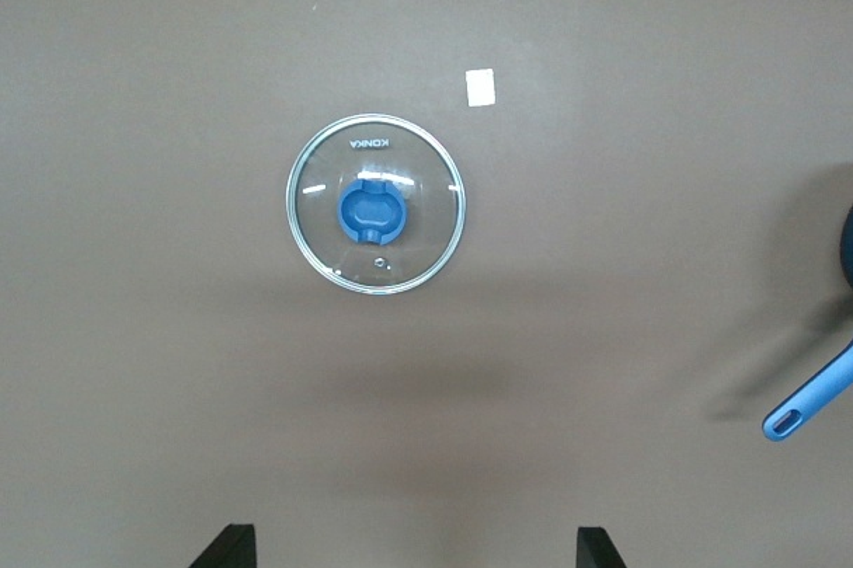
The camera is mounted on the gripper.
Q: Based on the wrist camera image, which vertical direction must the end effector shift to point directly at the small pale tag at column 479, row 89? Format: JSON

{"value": "up"}

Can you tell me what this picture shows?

A round glass lid with a blue knob lies on a plain surface near a small white square, with part of a blue-handled object at the right edge and two dark gripper tips at the bottom.

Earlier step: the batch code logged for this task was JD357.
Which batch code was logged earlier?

The batch code logged earlier was JD357.

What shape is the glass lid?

Round

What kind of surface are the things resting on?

A plain, smooth grey-brown surface

